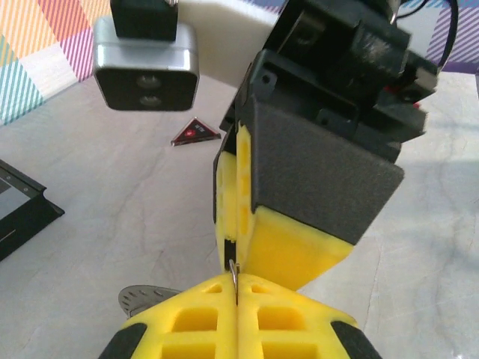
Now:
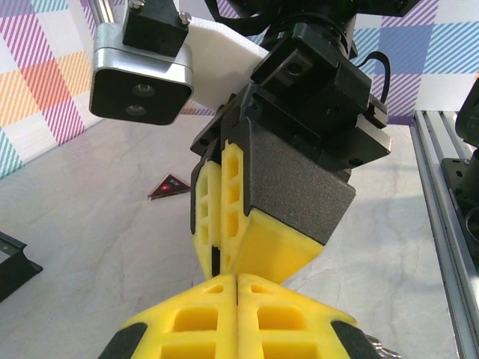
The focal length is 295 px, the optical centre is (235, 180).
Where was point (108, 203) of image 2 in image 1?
[129, 146]
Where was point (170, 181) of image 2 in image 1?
[195, 126]
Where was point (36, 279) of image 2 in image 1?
[58, 222]
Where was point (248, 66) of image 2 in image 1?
moved
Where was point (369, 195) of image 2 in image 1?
[420, 156]
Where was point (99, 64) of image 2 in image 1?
moved
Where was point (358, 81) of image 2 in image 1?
moved
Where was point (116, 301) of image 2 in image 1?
[137, 251]
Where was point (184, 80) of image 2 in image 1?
moved
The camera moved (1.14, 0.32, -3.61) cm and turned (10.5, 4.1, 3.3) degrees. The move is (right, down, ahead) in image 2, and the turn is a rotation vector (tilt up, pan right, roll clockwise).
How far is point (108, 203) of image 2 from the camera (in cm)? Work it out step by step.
In image 1: (129, 146)
Lens distortion: small
Without the rotation = (129, 146) rotated by (-10.5, -4.1, -3.3) degrees = (104, 207)
Disparity in x = 104 − 108 = -4 px, too small to triangulate
Estimated depth ≈ 44.9 cm
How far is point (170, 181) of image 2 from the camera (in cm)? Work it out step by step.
In image 1: (195, 126)
Lens distortion: small
Without the rotation = (195, 126) rotated by (-10.5, -4.1, -3.3) degrees = (173, 183)
Disparity in x = 173 − 170 = 3 px, too small to triangulate
Estimated depth ≈ 46.6 cm
